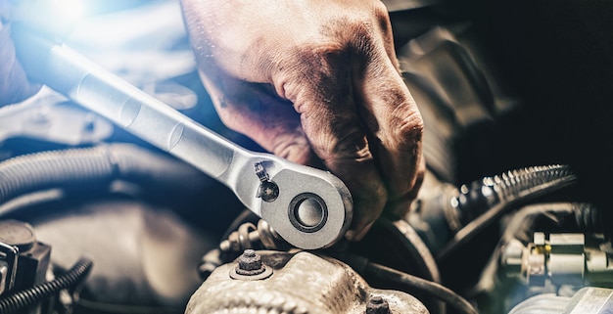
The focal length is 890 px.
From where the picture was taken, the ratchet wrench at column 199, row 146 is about 421 mm away.
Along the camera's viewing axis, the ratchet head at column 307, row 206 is 407 mm out.
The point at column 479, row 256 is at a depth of 526 mm.
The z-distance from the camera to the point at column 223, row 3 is 439 mm.
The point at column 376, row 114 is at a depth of 432 mm.
